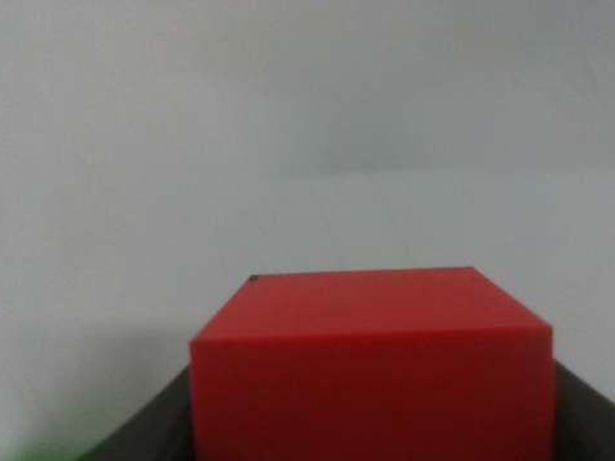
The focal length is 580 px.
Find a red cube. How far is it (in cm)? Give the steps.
Location: (367, 365)
Opposite edges: (191, 364), (554, 364)
Span in pixels = 554 - 191 = 363 px
Actual span ~ 5.8 cm
Depth = focal length * actual span / span in pixels = 580 * 5.8 / 363 = 9.3 cm
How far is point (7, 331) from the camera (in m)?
0.210
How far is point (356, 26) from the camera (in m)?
0.221
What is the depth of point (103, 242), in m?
0.213
